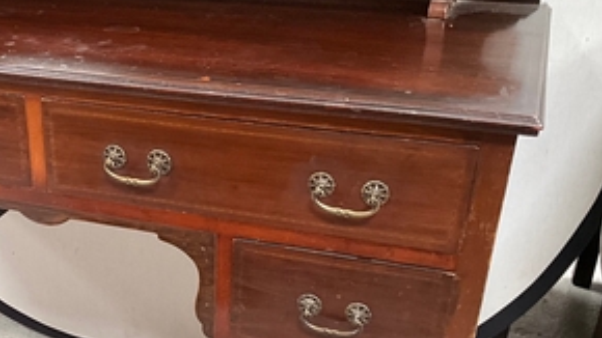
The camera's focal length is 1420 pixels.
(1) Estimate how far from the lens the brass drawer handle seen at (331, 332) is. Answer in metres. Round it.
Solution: 1.87 metres
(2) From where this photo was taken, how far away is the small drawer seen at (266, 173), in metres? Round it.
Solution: 1.80 metres
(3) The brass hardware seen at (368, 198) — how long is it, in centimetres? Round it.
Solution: 9 centimetres
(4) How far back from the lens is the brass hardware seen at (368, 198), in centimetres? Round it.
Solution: 175 centimetres
